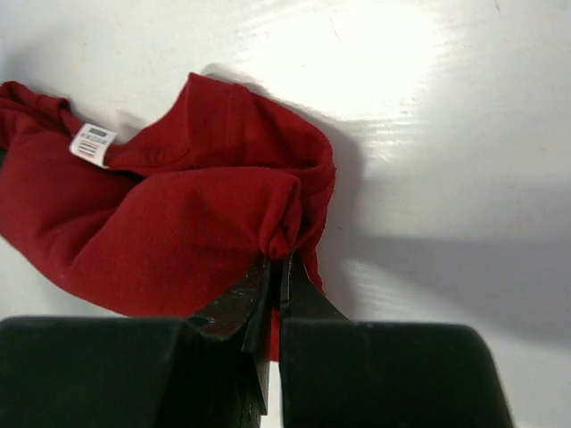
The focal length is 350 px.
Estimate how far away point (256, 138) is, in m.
0.144
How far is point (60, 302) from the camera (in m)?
0.358
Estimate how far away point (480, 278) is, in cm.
13.0
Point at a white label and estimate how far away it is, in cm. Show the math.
Position in the image: (92, 144)
Edge pixels: (86, 160), (99, 127)
Size in pixels = sqrt((99 - 86)^2 + (160 - 127)^2) = 35 px
Physical size ≈ 2.1 cm
Distance = focal length * physical size / size in pixels = 350 * 2.1 / 35 = 21.0 cm
